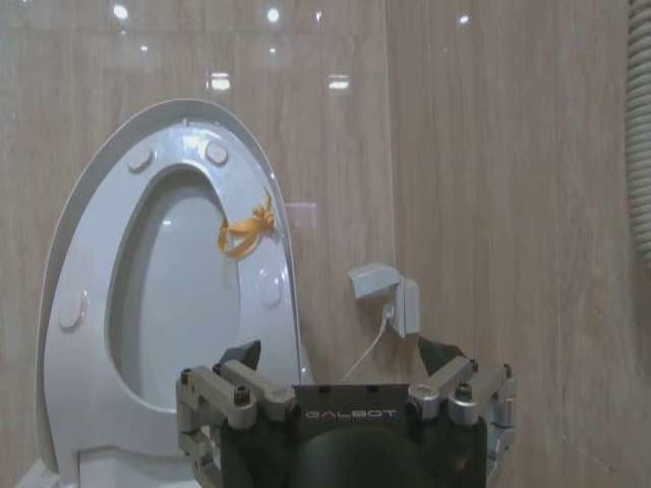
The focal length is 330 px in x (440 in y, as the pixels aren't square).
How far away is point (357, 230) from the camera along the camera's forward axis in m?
0.867

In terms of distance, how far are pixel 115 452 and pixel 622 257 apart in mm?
616

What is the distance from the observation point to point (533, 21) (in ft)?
1.245

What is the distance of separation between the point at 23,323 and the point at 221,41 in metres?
0.668

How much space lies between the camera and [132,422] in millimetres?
450

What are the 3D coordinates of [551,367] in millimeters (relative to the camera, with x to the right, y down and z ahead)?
(249, 100, 364)

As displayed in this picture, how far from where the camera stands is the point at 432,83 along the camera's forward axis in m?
0.634

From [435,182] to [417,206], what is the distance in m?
0.096

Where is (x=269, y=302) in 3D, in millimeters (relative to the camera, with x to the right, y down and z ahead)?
(-92, 60, 492)

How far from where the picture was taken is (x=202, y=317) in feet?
1.832

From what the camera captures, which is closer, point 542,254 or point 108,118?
point 542,254

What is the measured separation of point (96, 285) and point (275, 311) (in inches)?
10.97

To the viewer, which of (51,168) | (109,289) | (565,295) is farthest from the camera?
(51,168)

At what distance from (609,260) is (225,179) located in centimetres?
52.0

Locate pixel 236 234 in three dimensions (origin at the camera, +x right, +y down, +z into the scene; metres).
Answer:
(-0.151, -0.018, 0.526)

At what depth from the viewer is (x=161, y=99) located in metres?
0.798

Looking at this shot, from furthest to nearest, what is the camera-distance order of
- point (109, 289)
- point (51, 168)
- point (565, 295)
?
point (51, 168)
point (109, 289)
point (565, 295)

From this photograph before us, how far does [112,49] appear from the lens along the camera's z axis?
785mm

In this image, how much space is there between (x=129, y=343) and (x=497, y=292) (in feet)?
1.844

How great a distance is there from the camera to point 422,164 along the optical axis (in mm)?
691

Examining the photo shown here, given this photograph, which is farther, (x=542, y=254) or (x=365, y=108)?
(x=365, y=108)

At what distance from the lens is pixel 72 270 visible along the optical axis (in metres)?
0.497
